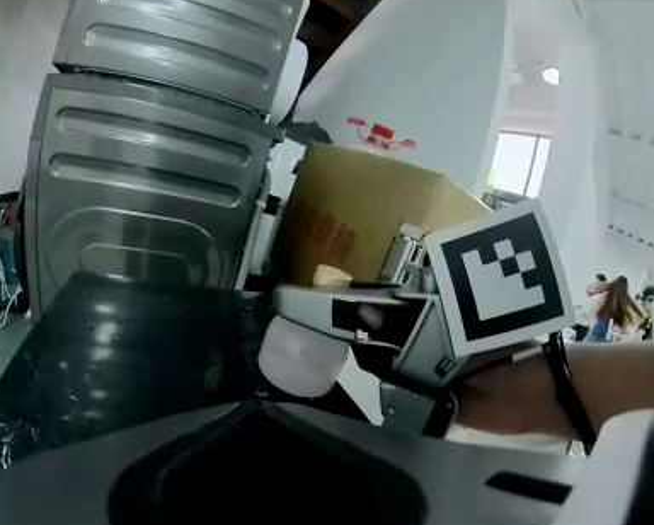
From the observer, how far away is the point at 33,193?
29.0cm

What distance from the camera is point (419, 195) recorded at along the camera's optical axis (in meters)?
0.519

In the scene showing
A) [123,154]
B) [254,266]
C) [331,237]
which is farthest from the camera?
[254,266]

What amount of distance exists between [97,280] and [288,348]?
248 millimetres

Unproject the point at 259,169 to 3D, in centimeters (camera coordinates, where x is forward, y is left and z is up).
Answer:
(55.6, 14.6, 21.5)

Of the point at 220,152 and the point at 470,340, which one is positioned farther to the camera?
the point at 220,152

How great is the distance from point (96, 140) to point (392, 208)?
24.35 inches

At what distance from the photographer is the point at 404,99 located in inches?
49.43

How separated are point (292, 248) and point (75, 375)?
0.756m

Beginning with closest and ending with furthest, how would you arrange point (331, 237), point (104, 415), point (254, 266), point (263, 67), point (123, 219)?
point (104, 415) → point (123, 219) → point (263, 67) → point (331, 237) → point (254, 266)

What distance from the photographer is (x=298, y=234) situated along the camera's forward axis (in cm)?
82.6

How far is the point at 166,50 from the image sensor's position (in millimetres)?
352

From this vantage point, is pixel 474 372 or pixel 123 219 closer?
pixel 474 372

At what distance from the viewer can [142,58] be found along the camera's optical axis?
1.090 feet

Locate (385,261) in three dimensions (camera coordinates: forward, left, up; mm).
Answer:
(482, -108, 2)

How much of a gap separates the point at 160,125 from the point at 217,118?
116 mm

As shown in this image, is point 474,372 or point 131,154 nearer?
point 474,372

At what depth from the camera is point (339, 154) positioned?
0.718m

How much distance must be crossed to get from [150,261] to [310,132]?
3.353ft

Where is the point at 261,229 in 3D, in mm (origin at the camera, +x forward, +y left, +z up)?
(1254, 323, 170)

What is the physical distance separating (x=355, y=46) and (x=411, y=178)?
1.738 metres

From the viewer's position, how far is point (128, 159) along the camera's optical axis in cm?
38.8

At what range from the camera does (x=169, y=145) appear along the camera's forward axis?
1.400 feet
